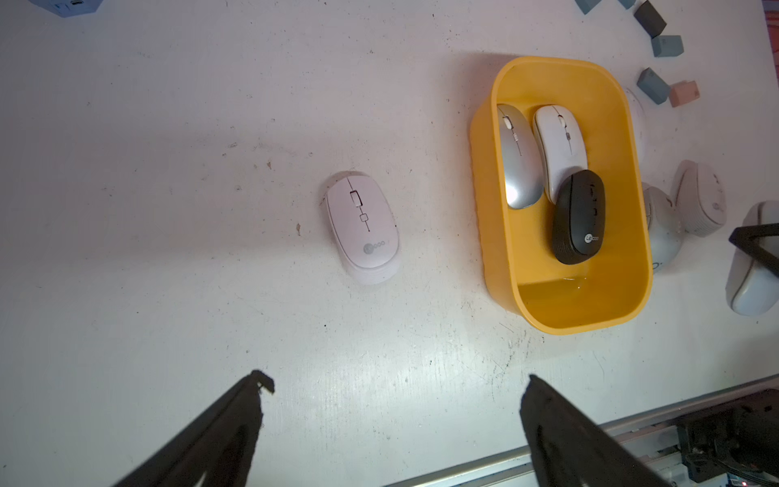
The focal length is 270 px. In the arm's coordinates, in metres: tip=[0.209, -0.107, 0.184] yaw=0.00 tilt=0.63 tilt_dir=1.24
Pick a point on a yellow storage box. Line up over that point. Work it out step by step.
Yellow storage box: at (581, 303)
Spot straight below the gripper: (347, 319)
Error right in the picture ≈ 0.249 m
Error up in the picture ≈ 0.011 m
Picture right, in the arm's axes = (cos(yaw), sin(yaw)) = (cos(0.00), sin(0.00)) = (1.000, 0.000)
Picture up, in the arm's axes = (-sin(yaw), cos(yaw)) = (0.000, 1.000)
Move = error right * picture right + error up * picture up = 0.249 * (1.000, 0.000) + 0.011 * (0.000, 1.000) = (0.249, 0.011) m
New position = tip + move = (0.209, -0.107) + (0.249, 0.011) = (0.458, -0.096) m
Distance to move = sqrt(0.249^2 + 0.011^2) = 0.249 m
Lined up already (within 0.02 m)? 0.249 >= 0.02, so no
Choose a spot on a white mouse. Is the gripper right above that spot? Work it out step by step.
White mouse: at (362, 227)
Spot straight below the gripper: (347, 319)
Error right in the picture ≈ 0.009 m
Error up in the picture ≈ 0.079 m
Picture right, in the arm's axes = (cos(yaw), sin(yaw)) = (cos(0.00), sin(0.00)) = (1.000, 0.000)
Picture up, in the arm's axes = (-sin(yaw), cos(yaw)) = (0.000, 1.000)
Move = error right * picture right + error up * picture up = 0.009 * (1.000, 0.000) + 0.079 * (0.000, 1.000) = (0.009, 0.079) m
New position = tip + move = (0.209, -0.107) + (0.009, 0.079) = (0.218, -0.028) m
Distance to move = sqrt(0.009^2 + 0.079^2) = 0.080 m
Lined up (within 0.02 m)? 0.080 >= 0.02, so no
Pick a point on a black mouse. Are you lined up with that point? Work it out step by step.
Black mouse: at (578, 219)
Spot straight below the gripper: (347, 319)
Error right in the picture ≈ 0.237 m
Error up in the picture ≈ 0.094 m
Picture right, in the arm's axes = (cos(yaw), sin(yaw)) = (cos(0.00), sin(0.00)) = (1.000, 0.000)
Picture up, in the arm's axes = (-sin(yaw), cos(yaw)) = (0.000, 1.000)
Move = error right * picture right + error up * picture up = 0.237 * (1.000, 0.000) + 0.094 * (0.000, 1.000) = (0.237, 0.094) m
New position = tip + move = (0.209, -0.107) + (0.237, 0.094) = (0.446, -0.013) m
Distance to move = sqrt(0.237^2 + 0.094^2) = 0.255 m
Lined up (within 0.02 m)? 0.255 >= 0.02, so no
